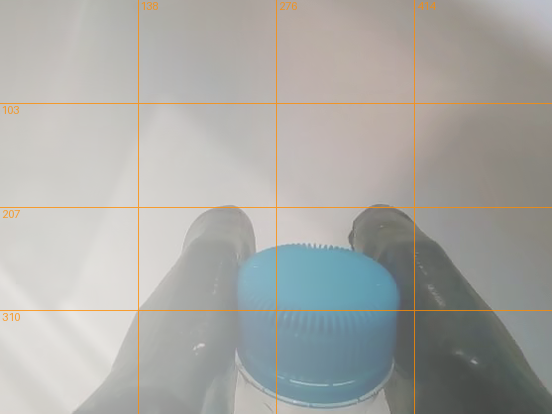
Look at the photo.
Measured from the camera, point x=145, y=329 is 0.06 m away.
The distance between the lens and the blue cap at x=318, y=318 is 0.06 m.
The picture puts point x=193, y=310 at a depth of 0.06 m.
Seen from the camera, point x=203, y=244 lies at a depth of 0.08 m.
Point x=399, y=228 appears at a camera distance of 0.08 m.
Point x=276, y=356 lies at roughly 0.06 m from the camera.
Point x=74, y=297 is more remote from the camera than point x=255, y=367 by 0.23 m.
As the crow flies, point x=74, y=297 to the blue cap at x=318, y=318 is 0.29 m.
